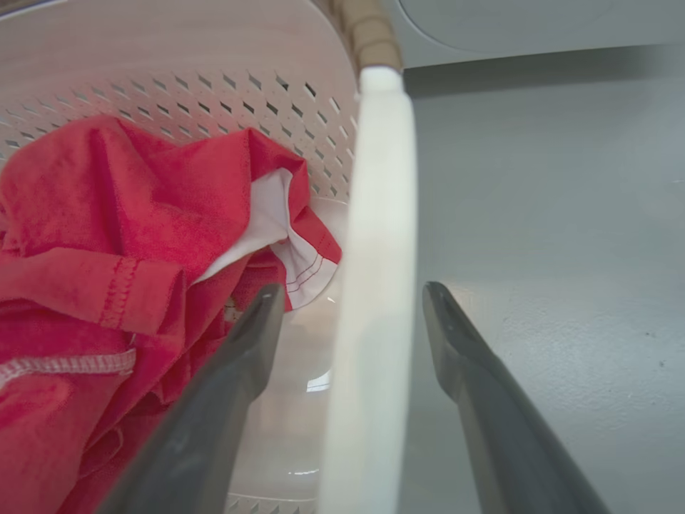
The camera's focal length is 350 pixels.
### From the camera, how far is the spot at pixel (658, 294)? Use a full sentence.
The depth at the spot at pixel (658, 294) is 0.162 m.

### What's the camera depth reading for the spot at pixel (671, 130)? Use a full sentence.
As far as I can tell, the spot at pixel (671, 130) is 0.184 m from the camera.

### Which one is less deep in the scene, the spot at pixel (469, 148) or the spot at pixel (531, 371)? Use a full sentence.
In the comparison between the spot at pixel (469, 148) and the spot at pixel (531, 371), the closer to the camera is the spot at pixel (531, 371).

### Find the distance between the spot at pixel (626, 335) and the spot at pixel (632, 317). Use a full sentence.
In the real scene, the spot at pixel (626, 335) and the spot at pixel (632, 317) are separated by 0.010 m, point to point.

